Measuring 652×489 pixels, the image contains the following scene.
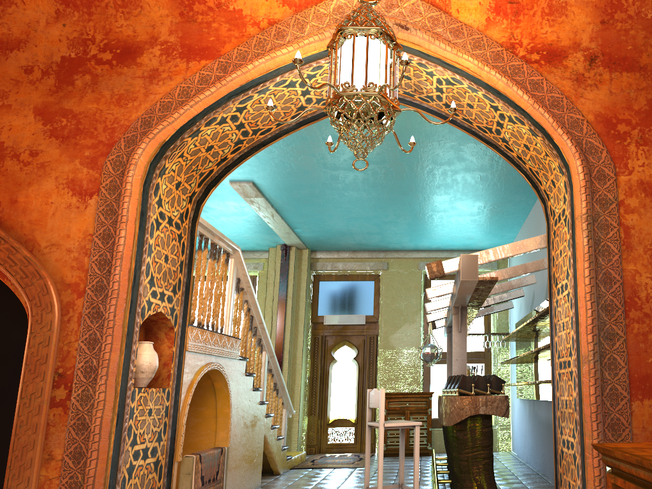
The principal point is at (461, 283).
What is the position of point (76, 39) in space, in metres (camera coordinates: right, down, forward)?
(-3.26, -2.06, 4.59)

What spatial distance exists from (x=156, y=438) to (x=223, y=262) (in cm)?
239

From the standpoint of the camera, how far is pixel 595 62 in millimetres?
4803

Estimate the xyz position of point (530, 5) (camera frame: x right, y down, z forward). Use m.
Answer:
(0.61, -2.44, 4.75)

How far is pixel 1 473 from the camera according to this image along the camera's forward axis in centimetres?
467

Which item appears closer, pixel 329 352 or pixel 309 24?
pixel 309 24

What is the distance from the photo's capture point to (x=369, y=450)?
6.23m

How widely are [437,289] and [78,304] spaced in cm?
382

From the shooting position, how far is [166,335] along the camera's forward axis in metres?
5.03

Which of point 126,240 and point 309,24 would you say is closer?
point 126,240

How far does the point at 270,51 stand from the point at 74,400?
3.14 meters

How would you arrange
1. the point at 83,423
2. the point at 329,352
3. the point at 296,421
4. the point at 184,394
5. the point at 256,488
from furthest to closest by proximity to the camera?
the point at 329,352
the point at 296,421
the point at 256,488
the point at 184,394
the point at 83,423

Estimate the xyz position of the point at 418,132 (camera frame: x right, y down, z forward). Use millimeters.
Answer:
(-513, -1869, 6730)

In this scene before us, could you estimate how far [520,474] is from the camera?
8.45 meters

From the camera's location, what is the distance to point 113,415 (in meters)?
4.07

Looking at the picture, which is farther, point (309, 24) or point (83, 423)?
point (309, 24)

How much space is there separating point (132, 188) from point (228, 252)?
232 centimetres

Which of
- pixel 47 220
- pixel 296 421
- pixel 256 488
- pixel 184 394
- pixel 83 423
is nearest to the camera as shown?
pixel 83 423

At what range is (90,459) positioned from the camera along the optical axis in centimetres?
389

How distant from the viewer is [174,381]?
5.03 metres

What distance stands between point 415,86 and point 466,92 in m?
0.62

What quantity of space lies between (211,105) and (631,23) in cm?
373

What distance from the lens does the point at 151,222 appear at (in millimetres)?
4595
